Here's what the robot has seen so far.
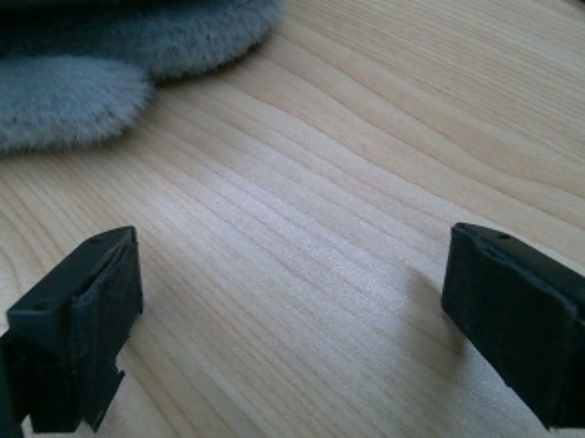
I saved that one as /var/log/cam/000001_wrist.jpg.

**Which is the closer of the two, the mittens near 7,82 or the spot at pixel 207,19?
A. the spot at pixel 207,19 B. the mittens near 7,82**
B. the mittens near 7,82

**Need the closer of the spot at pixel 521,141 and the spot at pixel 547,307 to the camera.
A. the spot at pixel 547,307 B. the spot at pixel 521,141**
A. the spot at pixel 547,307

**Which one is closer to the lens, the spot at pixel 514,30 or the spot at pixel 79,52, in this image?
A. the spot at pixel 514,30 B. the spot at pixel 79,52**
B. the spot at pixel 79,52

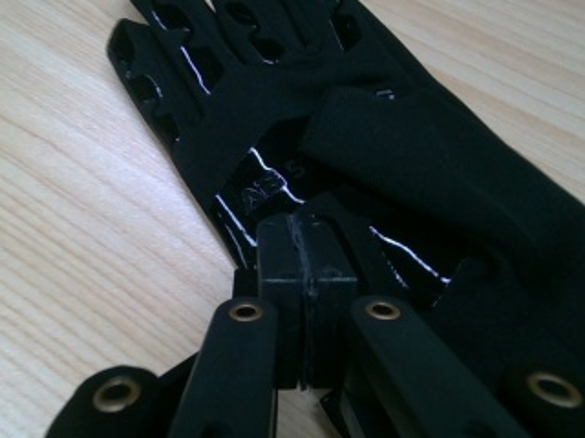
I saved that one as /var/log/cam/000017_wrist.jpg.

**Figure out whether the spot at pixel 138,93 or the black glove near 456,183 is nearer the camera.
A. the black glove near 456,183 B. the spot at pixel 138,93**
A. the black glove near 456,183

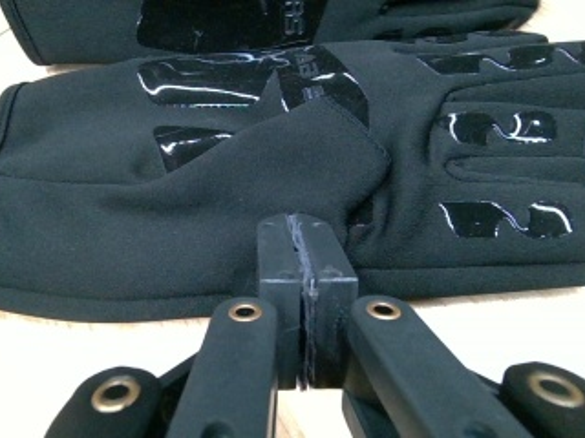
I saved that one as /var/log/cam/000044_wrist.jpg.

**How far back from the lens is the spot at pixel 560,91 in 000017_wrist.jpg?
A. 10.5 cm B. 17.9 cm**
B. 17.9 cm

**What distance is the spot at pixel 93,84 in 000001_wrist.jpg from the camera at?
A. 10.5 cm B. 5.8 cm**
A. 10.5 cm

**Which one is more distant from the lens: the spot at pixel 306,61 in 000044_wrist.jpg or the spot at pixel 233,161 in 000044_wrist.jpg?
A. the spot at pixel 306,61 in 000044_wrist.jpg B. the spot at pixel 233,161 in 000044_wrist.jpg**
A. the spot at pixel 306,61 in 000044_wrist.jpg

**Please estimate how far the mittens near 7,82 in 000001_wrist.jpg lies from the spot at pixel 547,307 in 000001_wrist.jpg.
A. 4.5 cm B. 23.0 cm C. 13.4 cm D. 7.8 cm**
C. 13.4 cm

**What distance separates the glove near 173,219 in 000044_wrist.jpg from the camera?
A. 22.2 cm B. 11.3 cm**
B. 11.3 cm

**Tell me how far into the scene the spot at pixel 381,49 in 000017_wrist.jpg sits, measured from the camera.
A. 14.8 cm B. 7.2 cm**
A. 14.8 cm

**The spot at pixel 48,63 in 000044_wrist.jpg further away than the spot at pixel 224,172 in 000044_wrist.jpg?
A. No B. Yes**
B. Yes

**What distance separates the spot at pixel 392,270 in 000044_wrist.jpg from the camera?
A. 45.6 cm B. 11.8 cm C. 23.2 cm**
B. 11.8 cm

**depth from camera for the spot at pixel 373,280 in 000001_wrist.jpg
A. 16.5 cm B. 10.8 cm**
B. 10.8 cm

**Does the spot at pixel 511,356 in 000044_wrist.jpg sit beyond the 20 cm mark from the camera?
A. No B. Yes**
A. No

